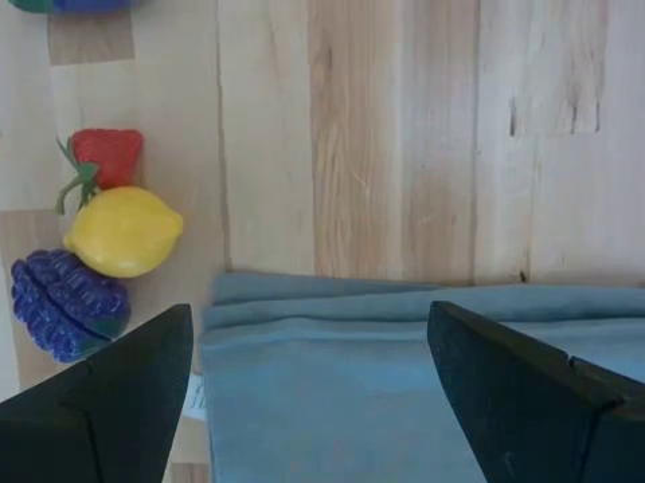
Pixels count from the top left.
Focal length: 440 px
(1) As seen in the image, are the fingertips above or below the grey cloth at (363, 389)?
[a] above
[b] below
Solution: [a]
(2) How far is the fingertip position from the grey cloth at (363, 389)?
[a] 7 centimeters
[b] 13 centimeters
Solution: [b]
